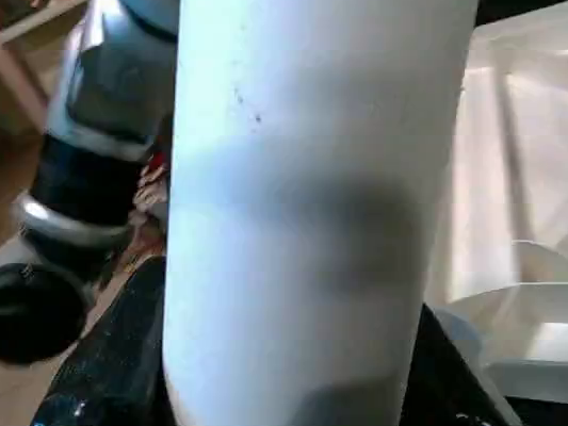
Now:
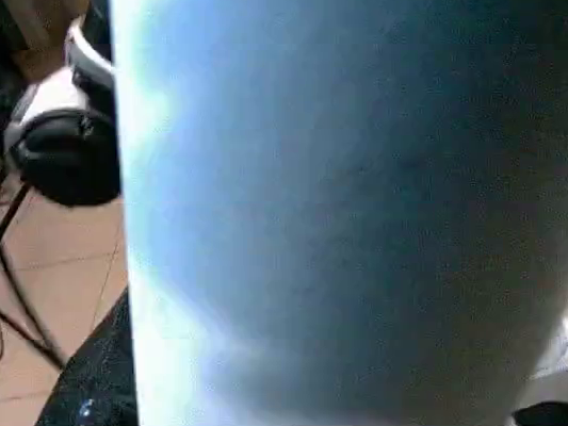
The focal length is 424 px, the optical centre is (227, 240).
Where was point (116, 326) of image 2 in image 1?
on the gripper
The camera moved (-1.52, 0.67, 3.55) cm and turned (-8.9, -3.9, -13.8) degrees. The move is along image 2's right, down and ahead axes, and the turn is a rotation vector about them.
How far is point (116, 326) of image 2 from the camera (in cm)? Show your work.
In image 1: it moves with the camera, so can't triangulate
Depth by eye ~ 8.0 cm
